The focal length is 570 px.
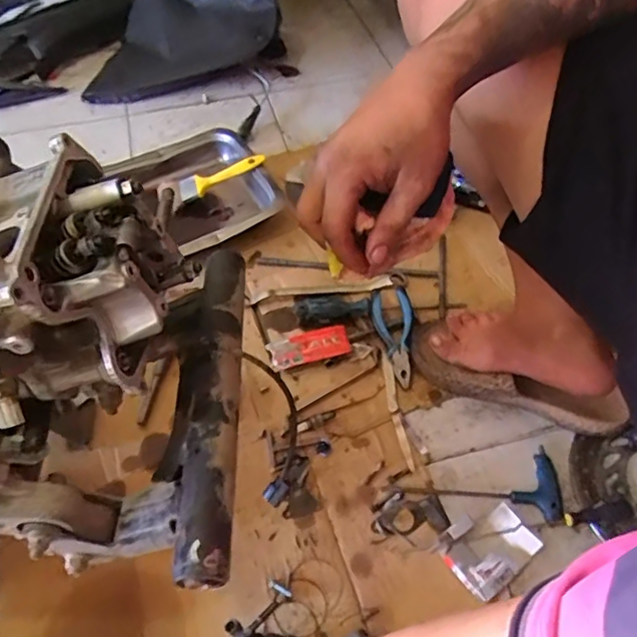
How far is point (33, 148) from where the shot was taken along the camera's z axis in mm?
1291

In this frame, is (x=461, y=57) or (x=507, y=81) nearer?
(x=461, y=57)

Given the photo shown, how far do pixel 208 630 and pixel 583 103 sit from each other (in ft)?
2.038

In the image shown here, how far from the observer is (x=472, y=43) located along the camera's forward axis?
1.286 ft

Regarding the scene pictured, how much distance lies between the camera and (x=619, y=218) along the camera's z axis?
1.499ft

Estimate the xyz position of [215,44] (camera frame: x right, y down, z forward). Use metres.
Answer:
(-0.249, -0.665, 1.374)

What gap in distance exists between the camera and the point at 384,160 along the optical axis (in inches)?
14.92

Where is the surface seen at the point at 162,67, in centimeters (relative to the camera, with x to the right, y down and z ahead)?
(-37.7, -60.8, 137.2)

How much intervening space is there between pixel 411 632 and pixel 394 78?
1.164 feet

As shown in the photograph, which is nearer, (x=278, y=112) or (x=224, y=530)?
(x=224, y=530)

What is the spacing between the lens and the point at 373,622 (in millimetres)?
604

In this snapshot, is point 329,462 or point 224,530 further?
point 329,462

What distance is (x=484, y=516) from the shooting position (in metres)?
0.670

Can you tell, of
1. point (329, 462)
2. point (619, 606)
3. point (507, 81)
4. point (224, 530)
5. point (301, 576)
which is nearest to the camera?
point (619, 606)

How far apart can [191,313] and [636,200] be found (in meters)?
0.383

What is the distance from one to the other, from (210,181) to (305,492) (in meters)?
0.611

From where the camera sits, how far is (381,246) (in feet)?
1.333

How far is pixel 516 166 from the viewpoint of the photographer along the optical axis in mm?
493

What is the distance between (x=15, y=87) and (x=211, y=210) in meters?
0.729

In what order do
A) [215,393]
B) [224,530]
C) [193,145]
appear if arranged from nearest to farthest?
[224,530], [215,393], [193,145]

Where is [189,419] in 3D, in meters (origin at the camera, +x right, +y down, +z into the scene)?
(-0.100, 0.078, 0.438)

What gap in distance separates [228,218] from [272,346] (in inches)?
12.55

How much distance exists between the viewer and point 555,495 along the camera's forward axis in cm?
67.4
